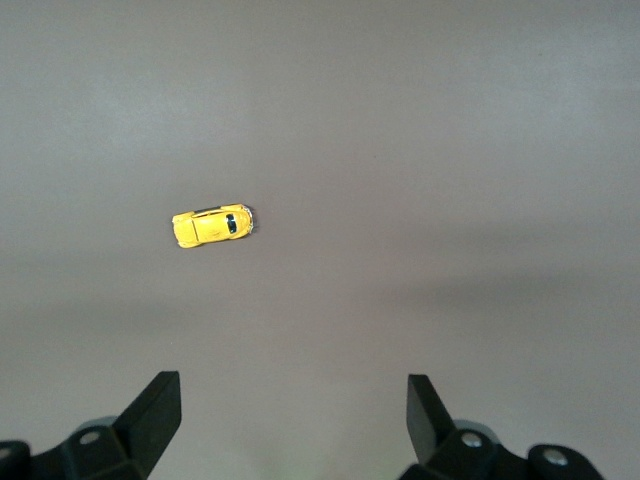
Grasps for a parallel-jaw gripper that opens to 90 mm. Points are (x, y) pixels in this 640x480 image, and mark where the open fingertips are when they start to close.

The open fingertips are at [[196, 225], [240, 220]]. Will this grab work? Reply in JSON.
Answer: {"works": false, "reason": "too_narrow"}

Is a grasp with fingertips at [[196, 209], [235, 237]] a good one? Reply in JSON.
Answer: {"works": false, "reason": "slips"}

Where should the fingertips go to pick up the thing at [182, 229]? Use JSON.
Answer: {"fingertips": [[210, 201], [220, 245]]}

